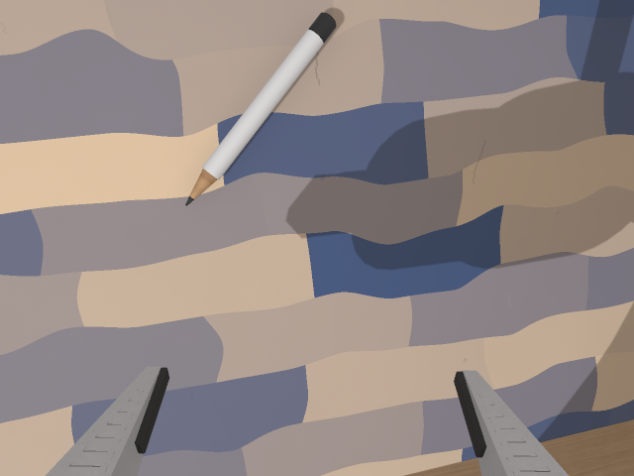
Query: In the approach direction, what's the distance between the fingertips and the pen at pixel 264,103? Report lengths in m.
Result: about 0.096 m
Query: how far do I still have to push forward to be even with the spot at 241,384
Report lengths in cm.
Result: about 4.8 cm
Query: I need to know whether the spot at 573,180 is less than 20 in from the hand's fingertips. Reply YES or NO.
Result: YES
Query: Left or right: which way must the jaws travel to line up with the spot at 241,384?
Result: left
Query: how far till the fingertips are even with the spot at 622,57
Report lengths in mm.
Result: about 147 mm
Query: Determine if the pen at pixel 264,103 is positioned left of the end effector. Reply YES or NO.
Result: YES
